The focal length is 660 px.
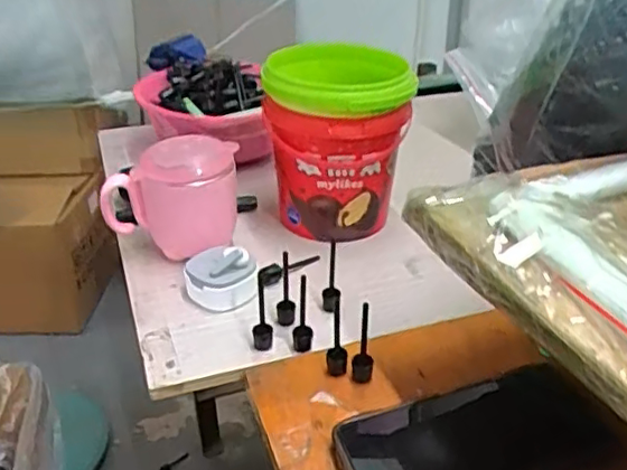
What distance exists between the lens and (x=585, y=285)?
0.308m

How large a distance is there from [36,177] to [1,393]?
2.938 ft

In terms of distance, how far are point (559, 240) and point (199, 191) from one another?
313 mm

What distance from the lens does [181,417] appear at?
1.414 meters

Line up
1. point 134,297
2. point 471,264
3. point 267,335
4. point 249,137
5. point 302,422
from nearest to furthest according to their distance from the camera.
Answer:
1. point 471,264
2. point 302,422
3. point 267,335
4. point 134,297
5. point 249,137

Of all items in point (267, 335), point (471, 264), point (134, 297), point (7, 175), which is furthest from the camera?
point (7, 175)

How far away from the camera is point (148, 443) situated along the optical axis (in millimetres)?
1337

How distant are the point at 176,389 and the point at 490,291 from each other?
0.240m

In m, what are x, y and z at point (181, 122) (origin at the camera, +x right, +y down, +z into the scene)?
(-0.136, -0.117, 0.698)

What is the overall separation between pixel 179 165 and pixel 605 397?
0.385 meters

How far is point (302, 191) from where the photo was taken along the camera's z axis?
595 millimetres

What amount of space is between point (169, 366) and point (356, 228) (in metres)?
0.222

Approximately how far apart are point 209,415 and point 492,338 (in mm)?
902

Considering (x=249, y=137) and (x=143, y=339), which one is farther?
(x=249, y=137)

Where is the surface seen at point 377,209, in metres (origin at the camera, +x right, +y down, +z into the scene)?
(0.060, -0.023, 0.614)

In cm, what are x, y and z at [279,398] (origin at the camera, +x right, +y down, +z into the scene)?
(-2.3, 11.1, 45.0)

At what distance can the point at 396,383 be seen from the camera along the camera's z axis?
452mm

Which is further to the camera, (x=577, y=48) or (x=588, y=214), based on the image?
(x=577, y=48)

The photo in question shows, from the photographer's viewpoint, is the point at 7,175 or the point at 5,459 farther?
the point at 7,175

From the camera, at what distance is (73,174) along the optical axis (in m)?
1.689

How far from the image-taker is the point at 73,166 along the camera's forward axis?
1607 millimetres

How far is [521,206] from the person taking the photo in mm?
361

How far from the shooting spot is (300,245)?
1.973 feet
